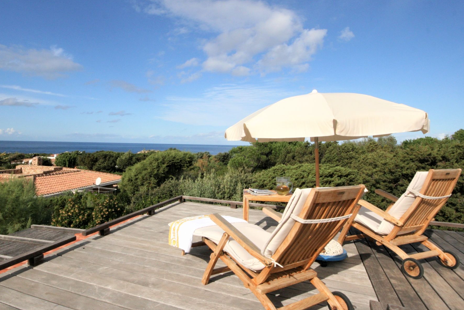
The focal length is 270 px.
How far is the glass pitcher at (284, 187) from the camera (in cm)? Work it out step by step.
Opposite edges: (284, 176), (284, 195)
Actual span ~ 24.5 cm
Apparent span = 195 - 176 = 19 px
Depth = focal length * actual span / apparent span = 270 * 24.5 / 19 = 348.2 cm
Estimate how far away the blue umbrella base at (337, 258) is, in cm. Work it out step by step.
Opposite edges: (315, 260), (347, 254)
Actual span ~ 32.0 cm
Apparent span = sqrt((347 - 315)**2 + (260 - 254)**2) = 33 px
Depth = focal length * actual span / apparent span = 270 * 32.0 / 33 = 261.8 cm
